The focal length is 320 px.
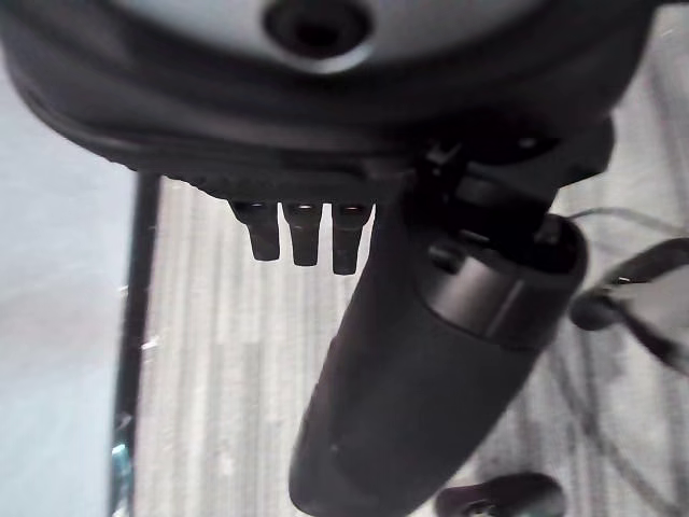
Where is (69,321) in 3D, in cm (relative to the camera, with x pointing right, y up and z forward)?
(-51.6, -9.4, 60.6)

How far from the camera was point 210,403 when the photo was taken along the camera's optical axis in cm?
65.5

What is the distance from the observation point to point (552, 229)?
6.7 cm

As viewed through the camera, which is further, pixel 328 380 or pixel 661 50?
pixel 661 50

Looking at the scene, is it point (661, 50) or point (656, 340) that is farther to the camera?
point (661, 50)

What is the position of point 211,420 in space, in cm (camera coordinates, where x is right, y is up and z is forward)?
(-26.6, -29.7, 64.7)

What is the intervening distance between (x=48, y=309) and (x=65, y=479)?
0.322 meters

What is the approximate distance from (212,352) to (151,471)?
0.253m

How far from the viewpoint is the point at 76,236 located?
0.622m

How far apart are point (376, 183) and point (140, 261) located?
0.814m

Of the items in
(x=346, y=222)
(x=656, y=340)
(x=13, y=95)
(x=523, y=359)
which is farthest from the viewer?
(x=13, y=95)

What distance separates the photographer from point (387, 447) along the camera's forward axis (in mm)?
83

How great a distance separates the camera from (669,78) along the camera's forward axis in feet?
2.116

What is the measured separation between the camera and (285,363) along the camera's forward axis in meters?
0.644

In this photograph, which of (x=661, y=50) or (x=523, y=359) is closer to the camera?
(x=523, y=359)

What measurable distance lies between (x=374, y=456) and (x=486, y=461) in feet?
1.899

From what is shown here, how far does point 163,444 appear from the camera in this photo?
653 millimetres

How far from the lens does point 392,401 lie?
0.249 ft

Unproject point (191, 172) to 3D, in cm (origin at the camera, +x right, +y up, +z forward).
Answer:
(-3.1, 2.0, 6.5)

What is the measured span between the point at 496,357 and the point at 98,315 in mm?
822

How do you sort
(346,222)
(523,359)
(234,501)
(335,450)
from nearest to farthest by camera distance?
(523,359), (335,450), (346,222), (234,501)

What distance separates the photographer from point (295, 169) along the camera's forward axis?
6.1cm

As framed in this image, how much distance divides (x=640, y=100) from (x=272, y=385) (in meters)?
0.924
